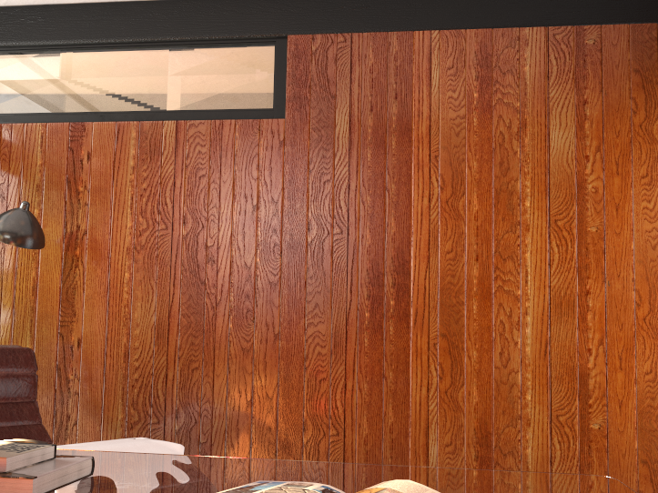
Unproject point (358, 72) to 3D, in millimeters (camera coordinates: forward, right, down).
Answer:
(3785, 134, -812)

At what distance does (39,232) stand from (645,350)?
267 cm

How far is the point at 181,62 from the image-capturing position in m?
3.92

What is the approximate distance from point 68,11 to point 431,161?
6.39 ft

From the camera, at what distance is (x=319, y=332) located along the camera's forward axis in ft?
12.0

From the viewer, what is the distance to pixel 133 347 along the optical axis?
374 cm

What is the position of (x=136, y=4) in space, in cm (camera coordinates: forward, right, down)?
(394, -94, -119)

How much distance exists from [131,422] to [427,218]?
1.65 m

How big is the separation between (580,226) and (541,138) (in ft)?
1.41

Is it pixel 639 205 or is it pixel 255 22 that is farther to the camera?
pixel 255 22

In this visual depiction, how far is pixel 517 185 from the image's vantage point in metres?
3.65

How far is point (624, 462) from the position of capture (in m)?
3.46

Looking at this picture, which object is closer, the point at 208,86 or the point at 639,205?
the point at 639,205

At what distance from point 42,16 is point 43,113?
488 mm

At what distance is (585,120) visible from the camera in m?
3.65

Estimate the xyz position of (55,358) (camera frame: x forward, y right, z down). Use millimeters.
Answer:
(3773, -1302, 534)

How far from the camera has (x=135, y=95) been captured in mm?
3925

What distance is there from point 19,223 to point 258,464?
2003mm

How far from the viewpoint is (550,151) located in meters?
3.65

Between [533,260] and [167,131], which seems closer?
[533,260]

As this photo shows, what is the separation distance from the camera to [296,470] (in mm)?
1840
